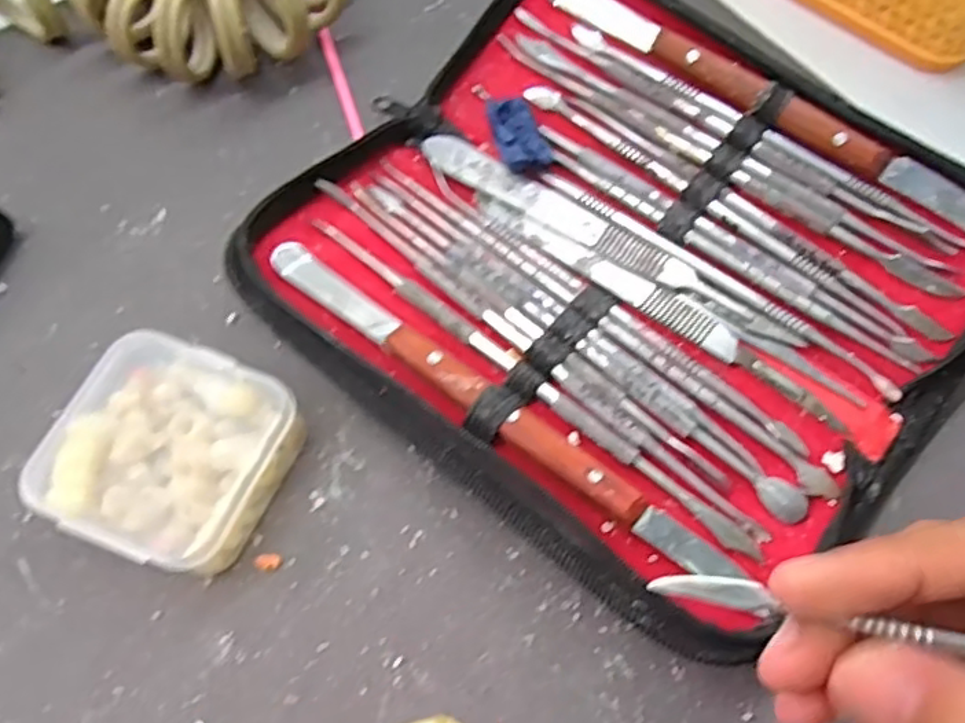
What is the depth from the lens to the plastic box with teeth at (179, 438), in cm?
21.1
